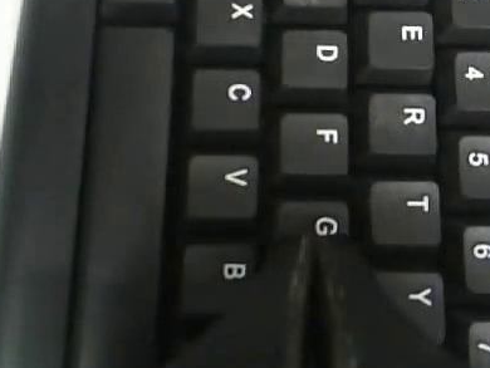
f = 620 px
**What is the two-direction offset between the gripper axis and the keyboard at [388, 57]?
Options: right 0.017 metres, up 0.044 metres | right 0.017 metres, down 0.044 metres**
right 0.017 metres, up 0.044 metres

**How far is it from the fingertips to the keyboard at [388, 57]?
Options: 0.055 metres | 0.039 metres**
0.055 metres

